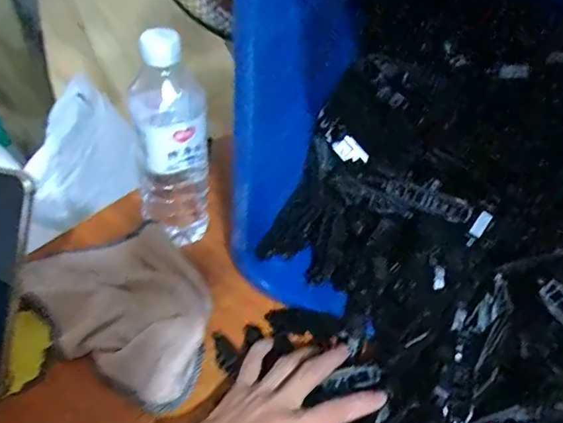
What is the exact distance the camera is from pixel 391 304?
1.488ft

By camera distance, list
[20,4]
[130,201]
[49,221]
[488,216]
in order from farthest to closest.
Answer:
[20,4] > [49,221] > [130,201] > [488,216]

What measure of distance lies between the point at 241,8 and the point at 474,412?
323mm

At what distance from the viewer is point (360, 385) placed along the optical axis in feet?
1.281

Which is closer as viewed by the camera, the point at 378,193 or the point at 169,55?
the point at 169,55

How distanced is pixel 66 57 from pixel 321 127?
2.525 feet

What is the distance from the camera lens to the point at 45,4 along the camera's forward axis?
0.913 metres

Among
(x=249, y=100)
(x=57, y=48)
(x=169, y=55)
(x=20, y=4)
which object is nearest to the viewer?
(x=249, y=100)

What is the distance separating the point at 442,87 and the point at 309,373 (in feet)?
0.926

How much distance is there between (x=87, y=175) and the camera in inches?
29.18

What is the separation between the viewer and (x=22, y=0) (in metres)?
1.230

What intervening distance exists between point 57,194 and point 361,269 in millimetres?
453

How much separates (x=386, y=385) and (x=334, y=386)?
39 millimetres

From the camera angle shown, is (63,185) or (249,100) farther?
(63,185)

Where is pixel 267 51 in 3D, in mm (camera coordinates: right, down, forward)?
(-10, -110, 364)

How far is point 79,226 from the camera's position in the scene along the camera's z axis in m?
0.536

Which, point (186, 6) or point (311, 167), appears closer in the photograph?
point (311, 167)

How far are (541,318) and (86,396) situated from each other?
367mm

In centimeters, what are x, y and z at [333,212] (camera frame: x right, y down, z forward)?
(4.9, 0.2, 49.3)

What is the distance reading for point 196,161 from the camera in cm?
47.1

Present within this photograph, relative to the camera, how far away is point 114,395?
415 mm

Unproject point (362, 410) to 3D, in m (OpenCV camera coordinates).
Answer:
(0.058, 0.144, 0.366)

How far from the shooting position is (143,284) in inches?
18.07
